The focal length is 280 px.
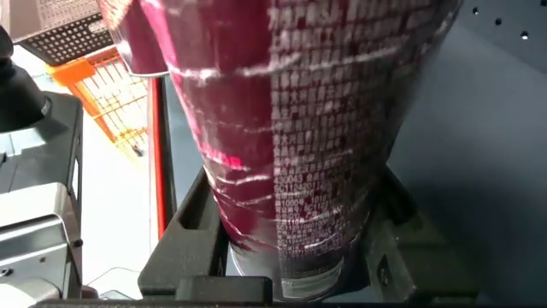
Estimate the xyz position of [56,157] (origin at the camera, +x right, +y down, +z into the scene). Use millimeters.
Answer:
(-301, 7, 388)

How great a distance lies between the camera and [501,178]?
185 mm

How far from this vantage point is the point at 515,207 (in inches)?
6.78

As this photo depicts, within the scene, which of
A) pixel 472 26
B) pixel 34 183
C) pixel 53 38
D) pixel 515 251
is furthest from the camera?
pixel 53 38

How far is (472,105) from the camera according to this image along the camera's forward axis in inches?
8.99

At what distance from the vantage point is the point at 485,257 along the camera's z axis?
15.7cm

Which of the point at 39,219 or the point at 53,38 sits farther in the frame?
the point at 53,38

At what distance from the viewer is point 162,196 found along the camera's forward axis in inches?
7.51

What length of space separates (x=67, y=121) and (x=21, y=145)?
0.07 m

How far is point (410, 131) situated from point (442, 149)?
0.03 meters

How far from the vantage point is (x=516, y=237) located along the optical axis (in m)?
0.16

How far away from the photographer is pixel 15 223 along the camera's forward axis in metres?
0.32

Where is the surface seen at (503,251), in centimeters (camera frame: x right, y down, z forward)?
(13.2, 5.6, 15.7)

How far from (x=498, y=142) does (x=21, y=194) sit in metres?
0.50

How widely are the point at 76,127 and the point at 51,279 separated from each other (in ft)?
0.76

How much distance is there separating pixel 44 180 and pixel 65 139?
0.08 m

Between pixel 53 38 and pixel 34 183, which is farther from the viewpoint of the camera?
pixel 53 38

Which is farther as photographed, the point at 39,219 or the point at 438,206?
the point at 39,219

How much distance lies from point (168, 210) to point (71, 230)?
0.805ft

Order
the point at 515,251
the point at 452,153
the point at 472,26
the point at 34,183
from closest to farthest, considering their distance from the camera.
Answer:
the point at 515,251, the point at 452,153, the point at 472,26, the point at 34,183

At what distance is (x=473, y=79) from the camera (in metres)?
0.25

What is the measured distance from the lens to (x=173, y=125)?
9.16 inches

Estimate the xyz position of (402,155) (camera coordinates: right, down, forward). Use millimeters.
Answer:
(96, 2, 205)
